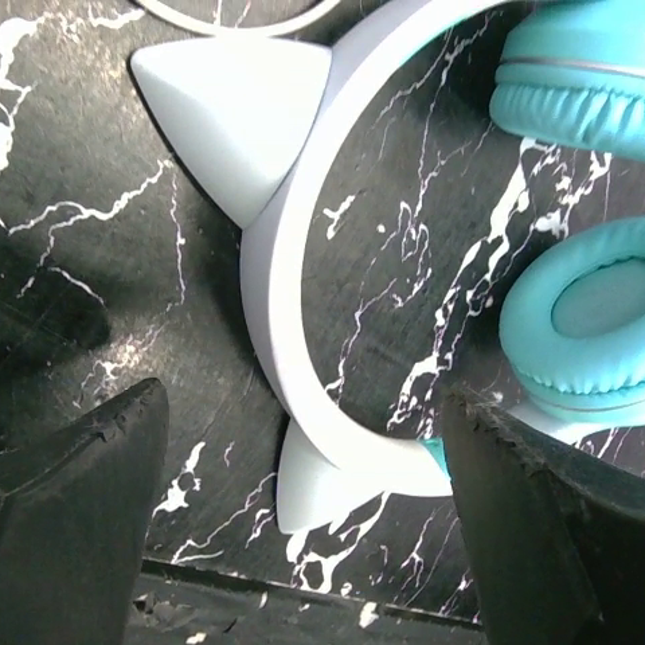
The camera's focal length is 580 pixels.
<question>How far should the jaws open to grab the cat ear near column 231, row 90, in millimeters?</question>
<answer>40 millimeters</answer>
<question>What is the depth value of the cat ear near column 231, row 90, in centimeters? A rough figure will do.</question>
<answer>14 centimeters</answer>
